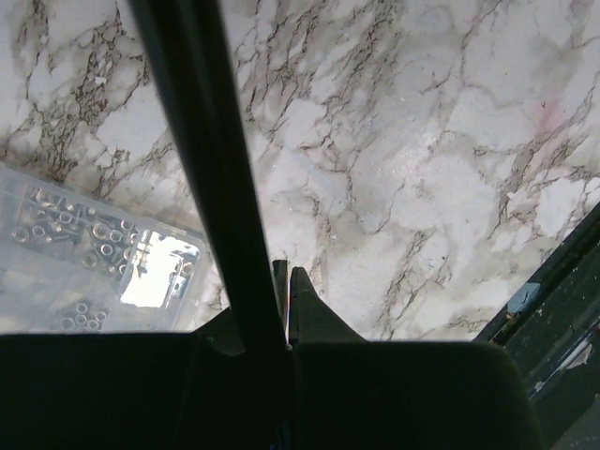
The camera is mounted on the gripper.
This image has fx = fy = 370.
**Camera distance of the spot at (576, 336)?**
About 36.5 cm.

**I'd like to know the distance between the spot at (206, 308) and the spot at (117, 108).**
Approximately 18.1 cm.

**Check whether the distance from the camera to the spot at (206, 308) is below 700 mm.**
yes

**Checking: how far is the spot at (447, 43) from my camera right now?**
About 30.1 cm.

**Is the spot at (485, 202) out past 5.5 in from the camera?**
yes

